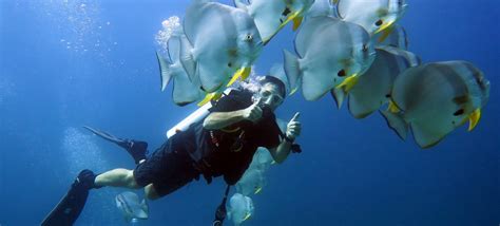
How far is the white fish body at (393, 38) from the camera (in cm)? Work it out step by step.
Endpoints: (373, 39), (408, 39)
Actual size: about 23.5 cm
Apparent size = 408 - 373 = 35 px
Focal length: about 380 px
Distance from the camera = focal length * actual size / apparent size = 380 * 23.5 / 35 = 255.1 cm
